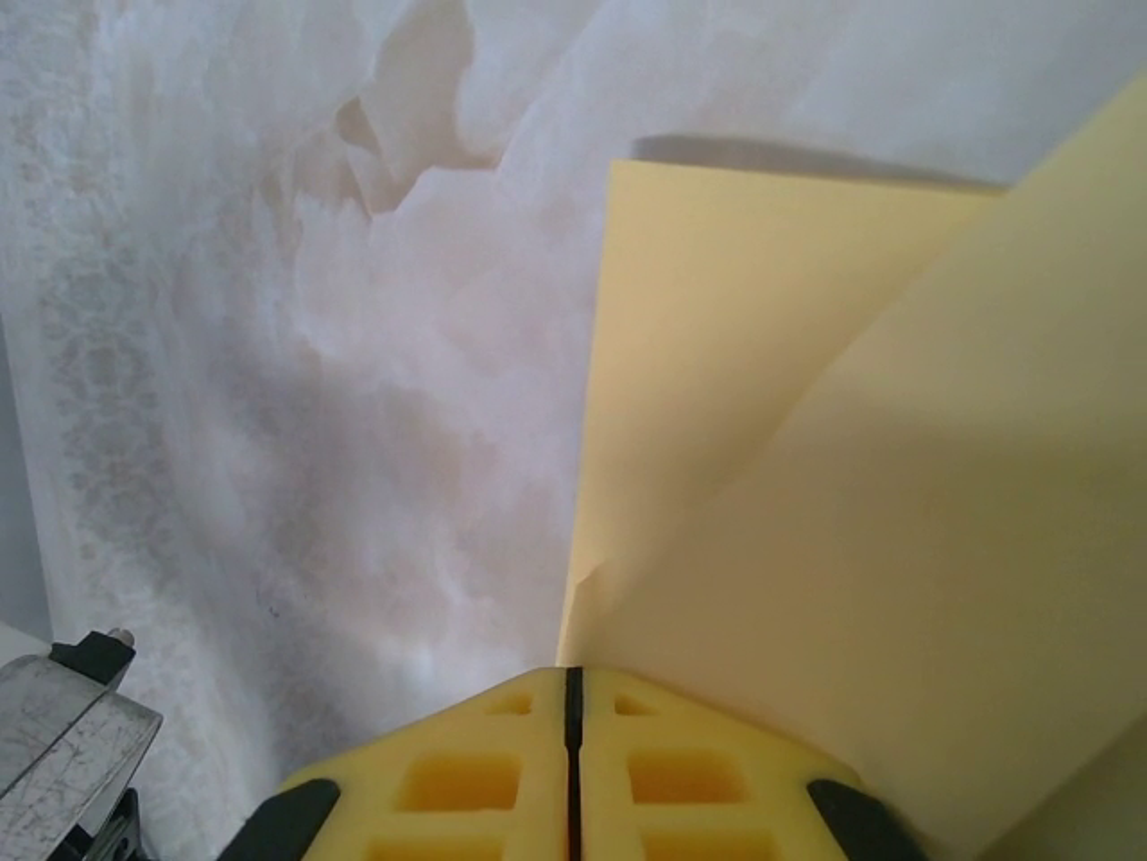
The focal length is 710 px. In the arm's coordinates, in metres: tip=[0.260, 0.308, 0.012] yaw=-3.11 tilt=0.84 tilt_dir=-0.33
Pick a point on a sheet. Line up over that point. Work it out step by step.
Sheet: pixel (861, 504)
Spot straight below the gripper: (596, 695)
Error right in the image ≈ 0.034 m
Error up in the image ≈ 0.034 m
Image right, in the arm's axes = (cos(yaw), sin(yaw)) = (cos(-3.11), sin(-3.11)) = (-1.000, -0.032)
Image up, in the arm's axes = (-sin(yaw), cos(yaw)) = (0.032, -1.000)
Move = error right × image right + error up × image up = 0.034 × (-1.000, -0.032) + 0.034 × (0.032, -1.000) = (-0.033, -0.035) m
New position = tip + move = (0.260, 0.308) + (-0.033, -0.035) = (0.227, 0.273) m
Length of the move = √((-0.033)² + (-0.035)²) = 0.048 m
Lined up to begin with (within 0.02 m)? 0.048 ≥ 0.02, so no
